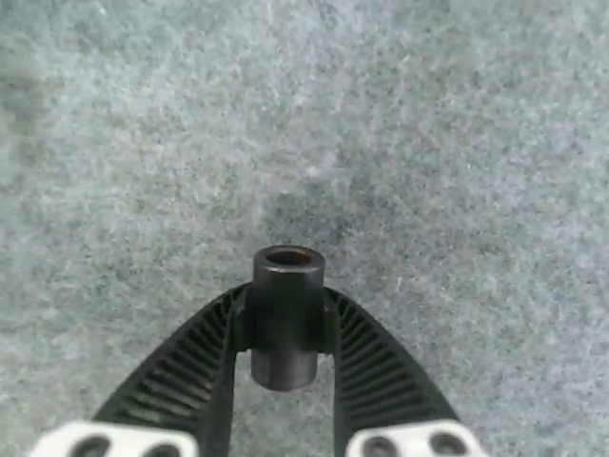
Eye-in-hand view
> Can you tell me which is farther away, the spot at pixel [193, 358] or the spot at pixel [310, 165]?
The spot at pixel [310, 165]
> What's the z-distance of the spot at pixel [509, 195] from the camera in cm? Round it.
~15 cm
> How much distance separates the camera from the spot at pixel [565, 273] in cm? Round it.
~15 cm
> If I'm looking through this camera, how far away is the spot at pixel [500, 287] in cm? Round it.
~15 cm
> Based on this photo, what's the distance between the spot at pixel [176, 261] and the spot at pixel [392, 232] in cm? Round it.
~7 cm
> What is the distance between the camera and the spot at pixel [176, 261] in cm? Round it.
~14 cm
